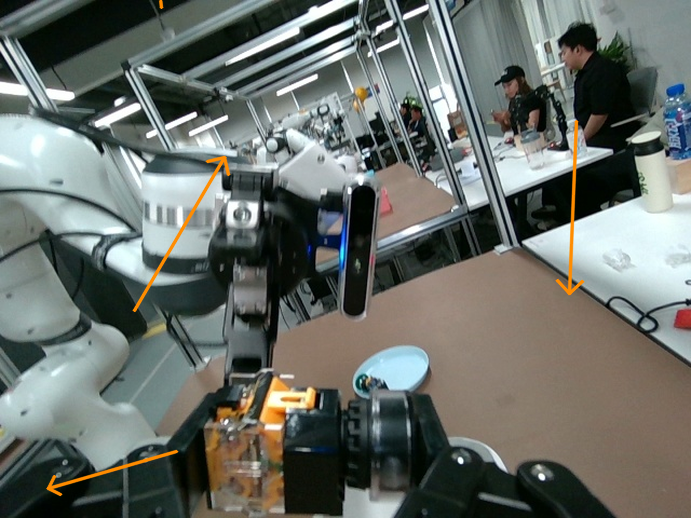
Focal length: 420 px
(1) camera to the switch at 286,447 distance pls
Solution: 123 millimeters
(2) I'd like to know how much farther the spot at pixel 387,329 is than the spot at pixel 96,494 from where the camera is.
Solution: 1089 millimeters
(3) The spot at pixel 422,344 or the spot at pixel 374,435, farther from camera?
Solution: the spot at pixel 422,344
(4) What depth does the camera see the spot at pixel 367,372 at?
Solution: 1004 millimeters
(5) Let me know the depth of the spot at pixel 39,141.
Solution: 477 millimeters
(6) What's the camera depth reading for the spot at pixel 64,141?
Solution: 489 millimeters
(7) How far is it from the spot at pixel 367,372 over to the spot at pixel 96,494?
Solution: 931 millimeters
